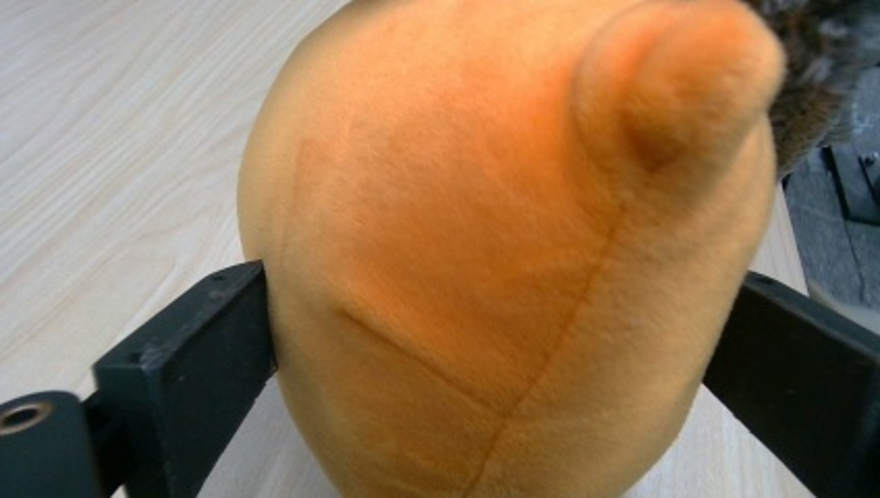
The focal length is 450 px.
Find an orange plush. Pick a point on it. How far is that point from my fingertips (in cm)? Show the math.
Where the fingertips would meet: pixel (481, 275), depth ~ 11.2 cm
Orange plush: pixel (505, 194), depth ~ 5.5 cm
Ahead = object depth - fingertip depth = 5.5 - 11.2 = -5.7 cm
Right of the fingertips ~ -0.2 cm
Down from the fingertips ~ -1.3 cm
Straight-line distance = sqrt(ahead**2 + right**2 + down**2) = sqrt((-5.7)**2 + (-0.2)**2 + (-1.3)**2) = 5.8 cm
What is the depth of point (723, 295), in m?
0.062
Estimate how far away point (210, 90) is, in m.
0.248
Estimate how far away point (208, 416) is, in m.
0.067
